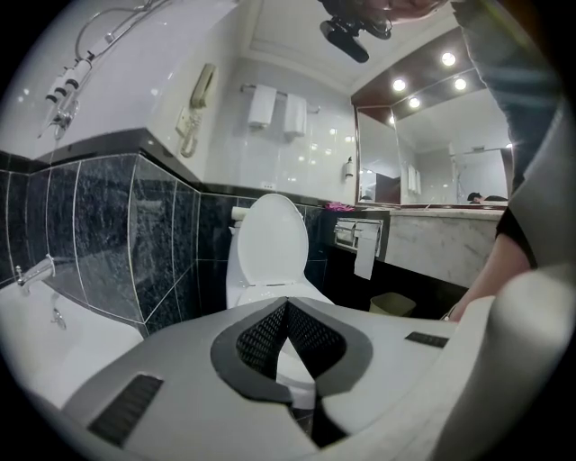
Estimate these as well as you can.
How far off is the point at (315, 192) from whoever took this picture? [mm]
Roughly 964 mm
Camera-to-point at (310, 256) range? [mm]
Roughly 1004 mm
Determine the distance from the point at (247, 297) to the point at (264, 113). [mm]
Roughly 1002 mm
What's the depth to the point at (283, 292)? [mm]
Roughly 551 mm
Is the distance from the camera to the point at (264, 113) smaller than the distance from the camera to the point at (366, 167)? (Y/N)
Y
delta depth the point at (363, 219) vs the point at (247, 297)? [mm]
Roughly 160 mm
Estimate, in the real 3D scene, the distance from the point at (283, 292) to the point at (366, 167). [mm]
Roughly 1208 mm
